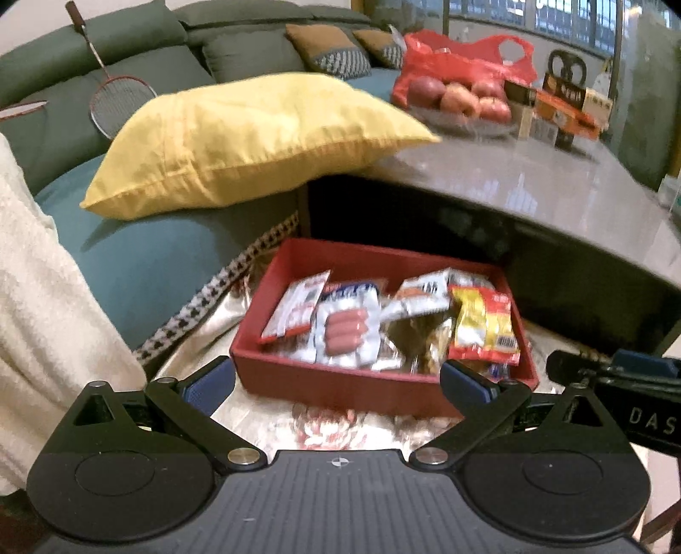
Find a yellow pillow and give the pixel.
x=251, y=141
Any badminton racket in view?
yes
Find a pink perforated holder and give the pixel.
I'd need a view that shows the pink perforated holder, and this one doesn't.
